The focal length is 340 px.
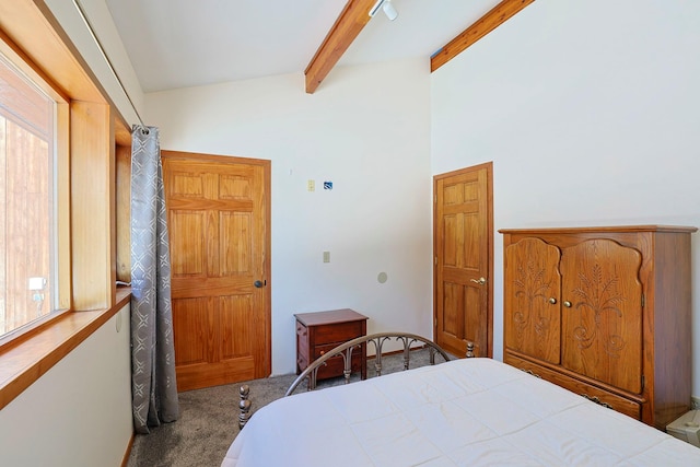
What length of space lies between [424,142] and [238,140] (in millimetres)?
2115

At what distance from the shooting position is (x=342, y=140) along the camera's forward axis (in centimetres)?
358

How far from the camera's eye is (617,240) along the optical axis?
183 centimetres

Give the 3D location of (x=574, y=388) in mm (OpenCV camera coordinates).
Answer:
(1346, 930, 2018)

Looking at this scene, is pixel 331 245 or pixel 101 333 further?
pixel 331 245

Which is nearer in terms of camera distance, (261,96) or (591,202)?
(591,202)

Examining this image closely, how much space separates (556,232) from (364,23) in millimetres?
1871

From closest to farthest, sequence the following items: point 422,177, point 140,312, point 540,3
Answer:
point 140,312 < point 540,3 < point 422,177

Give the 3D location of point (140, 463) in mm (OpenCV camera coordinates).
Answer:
(-1262, 1384, 2031)

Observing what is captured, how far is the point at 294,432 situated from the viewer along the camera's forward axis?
1189 mm

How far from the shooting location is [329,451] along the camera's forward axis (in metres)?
1.08

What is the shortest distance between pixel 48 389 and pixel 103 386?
2.10ft

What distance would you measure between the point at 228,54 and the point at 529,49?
8.17 ft

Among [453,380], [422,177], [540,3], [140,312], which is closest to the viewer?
[453,380]

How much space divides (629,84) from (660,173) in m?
0.63

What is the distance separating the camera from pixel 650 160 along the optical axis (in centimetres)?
213

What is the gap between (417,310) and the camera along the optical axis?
399cm

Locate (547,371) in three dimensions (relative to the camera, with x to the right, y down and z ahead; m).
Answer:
(1.28, 0.89, 2.18)

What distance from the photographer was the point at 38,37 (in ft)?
3.87

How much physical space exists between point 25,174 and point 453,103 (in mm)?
3598

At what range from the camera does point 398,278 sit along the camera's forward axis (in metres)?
3.89

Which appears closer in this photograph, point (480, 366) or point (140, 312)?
point (480, 366)

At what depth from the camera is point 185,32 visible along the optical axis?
82.6 inches
